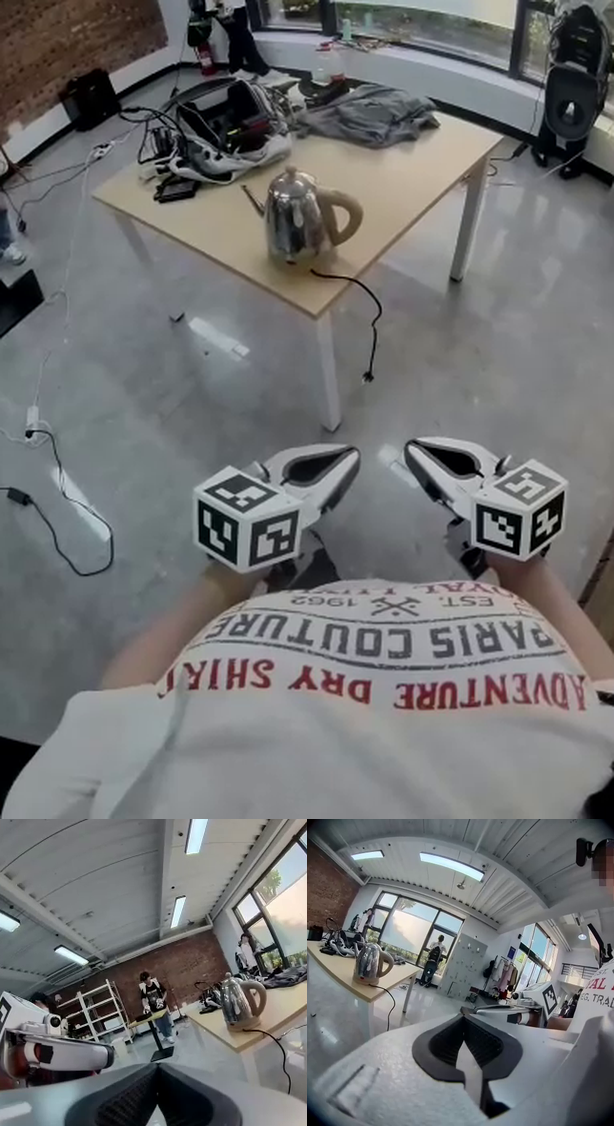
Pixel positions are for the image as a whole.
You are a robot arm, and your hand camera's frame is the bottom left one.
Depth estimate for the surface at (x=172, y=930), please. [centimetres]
approx. 464.1 centimetres
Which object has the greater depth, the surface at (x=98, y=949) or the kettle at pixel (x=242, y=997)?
the surface at (x=98, y=949)
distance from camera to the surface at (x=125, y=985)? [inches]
approx. 176.3 inches
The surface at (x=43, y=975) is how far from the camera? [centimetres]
approx. 383.1 centimetres
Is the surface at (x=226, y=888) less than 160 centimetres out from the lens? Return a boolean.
false
